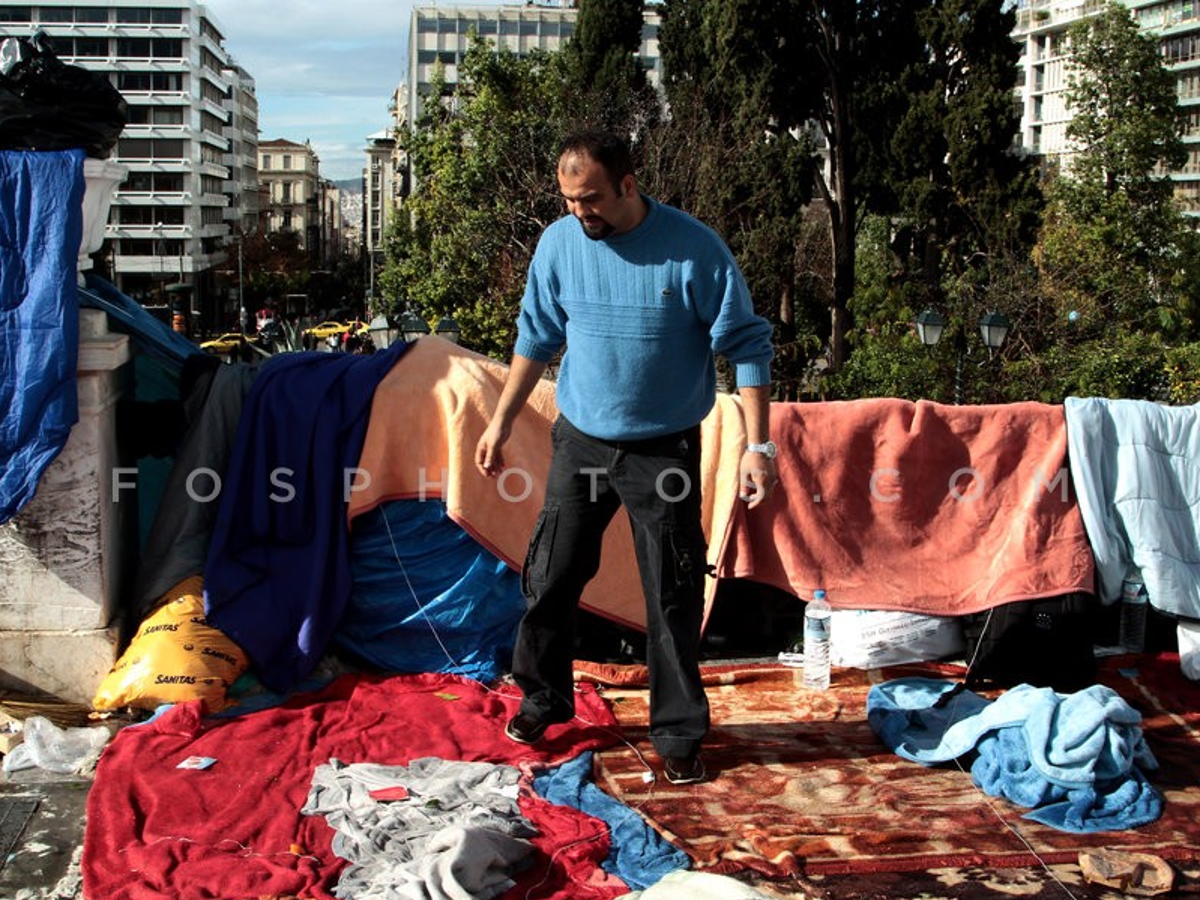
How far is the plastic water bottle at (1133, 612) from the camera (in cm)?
541.4
